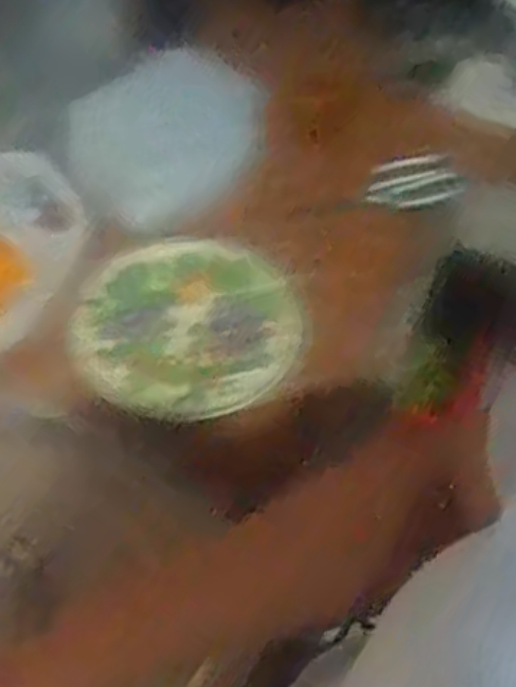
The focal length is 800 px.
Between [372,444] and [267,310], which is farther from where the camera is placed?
[267,310]

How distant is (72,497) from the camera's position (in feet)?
2.15

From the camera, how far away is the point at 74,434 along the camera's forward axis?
684 mm

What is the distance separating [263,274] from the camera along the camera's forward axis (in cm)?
80.2

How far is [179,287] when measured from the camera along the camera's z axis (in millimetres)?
792

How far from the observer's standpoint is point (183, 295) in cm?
78.8

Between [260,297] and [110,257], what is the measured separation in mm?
158

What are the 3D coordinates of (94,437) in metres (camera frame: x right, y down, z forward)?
(-0.137, 0.078, 0.686)

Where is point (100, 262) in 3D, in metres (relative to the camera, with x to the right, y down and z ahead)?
(-0.159, -0.081, 0.807)

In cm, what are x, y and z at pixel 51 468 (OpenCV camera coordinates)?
(-16.6, 10.0, 66.3)

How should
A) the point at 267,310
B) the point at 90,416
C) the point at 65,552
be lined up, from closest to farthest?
the point at 65,552 < the point at 90,416 < the point at 267,310

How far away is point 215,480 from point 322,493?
88mm

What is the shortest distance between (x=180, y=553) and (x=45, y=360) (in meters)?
0.21

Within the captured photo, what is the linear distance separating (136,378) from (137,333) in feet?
0.19

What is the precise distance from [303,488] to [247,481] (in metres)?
0.05

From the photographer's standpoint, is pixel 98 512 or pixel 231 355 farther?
pixel 231 355

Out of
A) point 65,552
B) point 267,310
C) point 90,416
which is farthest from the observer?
point 267,310

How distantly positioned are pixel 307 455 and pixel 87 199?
1.135ft

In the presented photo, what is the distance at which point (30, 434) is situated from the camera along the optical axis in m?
0.67

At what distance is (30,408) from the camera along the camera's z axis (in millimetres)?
681

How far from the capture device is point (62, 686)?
0.57 m

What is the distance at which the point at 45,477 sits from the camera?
2.152 feet

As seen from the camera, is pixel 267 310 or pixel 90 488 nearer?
pixel 90 488
